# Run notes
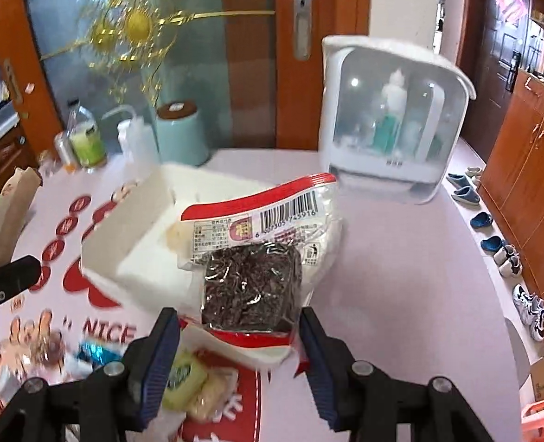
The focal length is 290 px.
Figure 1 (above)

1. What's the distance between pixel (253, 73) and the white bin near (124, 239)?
44.8 cm
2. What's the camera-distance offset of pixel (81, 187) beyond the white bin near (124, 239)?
15.2 cm
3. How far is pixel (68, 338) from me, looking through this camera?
31.5 cm
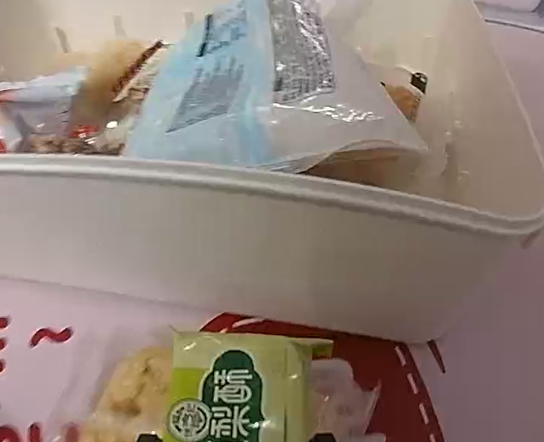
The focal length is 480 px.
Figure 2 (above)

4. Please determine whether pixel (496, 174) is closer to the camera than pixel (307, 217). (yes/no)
no
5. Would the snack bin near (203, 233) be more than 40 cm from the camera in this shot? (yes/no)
no
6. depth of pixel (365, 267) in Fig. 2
14.6 cm
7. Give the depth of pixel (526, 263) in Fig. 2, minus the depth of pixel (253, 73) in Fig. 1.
-35.8 cm
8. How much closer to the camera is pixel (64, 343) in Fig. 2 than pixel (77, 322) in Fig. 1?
14.9 cm
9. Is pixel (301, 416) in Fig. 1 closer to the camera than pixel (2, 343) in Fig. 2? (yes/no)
no
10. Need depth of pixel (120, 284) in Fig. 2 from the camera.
18.9 cm
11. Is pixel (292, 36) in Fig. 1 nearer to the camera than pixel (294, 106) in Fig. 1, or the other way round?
pixel (292, 36) in Fig. 1
